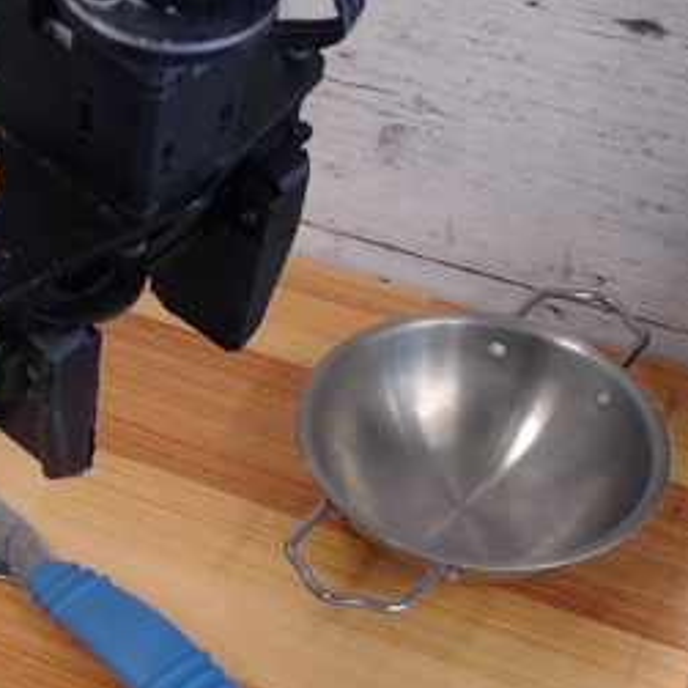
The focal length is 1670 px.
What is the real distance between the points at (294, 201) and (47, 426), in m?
0.074
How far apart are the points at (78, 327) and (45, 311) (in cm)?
0.7
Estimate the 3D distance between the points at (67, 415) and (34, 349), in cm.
2.1
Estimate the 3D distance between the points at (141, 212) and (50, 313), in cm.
2.6
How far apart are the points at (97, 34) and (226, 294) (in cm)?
10.5
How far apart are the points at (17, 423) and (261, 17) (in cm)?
10.9
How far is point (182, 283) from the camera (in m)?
0.383
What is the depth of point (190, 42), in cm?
27.4
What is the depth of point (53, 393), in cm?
31.9
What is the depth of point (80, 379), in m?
0.323
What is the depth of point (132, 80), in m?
0.288
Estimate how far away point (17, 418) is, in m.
0.352
